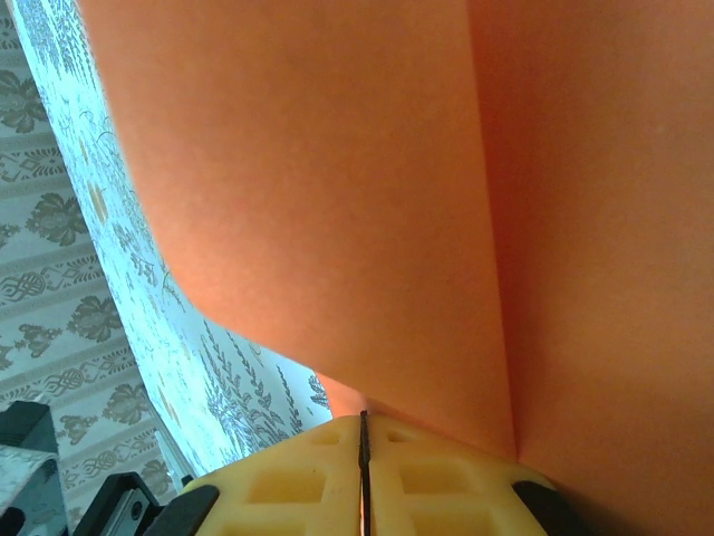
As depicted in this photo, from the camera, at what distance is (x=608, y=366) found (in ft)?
0.168

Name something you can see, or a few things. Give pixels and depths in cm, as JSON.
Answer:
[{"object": "orange paper", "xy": [391, 201], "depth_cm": 6.3}]

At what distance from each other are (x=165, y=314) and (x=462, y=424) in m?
0.241

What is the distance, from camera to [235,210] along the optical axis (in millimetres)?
76

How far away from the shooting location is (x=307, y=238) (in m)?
0.072

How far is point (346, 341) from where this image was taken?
0.253 ft

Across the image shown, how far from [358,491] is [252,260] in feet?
0.137

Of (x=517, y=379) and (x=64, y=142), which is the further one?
(x=64, y=142)

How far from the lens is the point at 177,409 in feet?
1.233

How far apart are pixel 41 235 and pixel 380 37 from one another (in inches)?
24.79

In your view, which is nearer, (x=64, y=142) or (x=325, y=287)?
(x=325, y=287)

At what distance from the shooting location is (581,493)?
60 mm

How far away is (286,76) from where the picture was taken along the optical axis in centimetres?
6.3

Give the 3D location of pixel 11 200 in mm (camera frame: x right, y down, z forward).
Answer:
(-418, -80, 516)

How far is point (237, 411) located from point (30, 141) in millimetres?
510

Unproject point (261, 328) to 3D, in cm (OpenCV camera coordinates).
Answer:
(-1.9, 1.2, 8.5)

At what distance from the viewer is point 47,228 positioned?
1.779 ft

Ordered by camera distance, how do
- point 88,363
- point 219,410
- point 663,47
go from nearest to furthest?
point 663,47 → point 219,410 → point 88,363
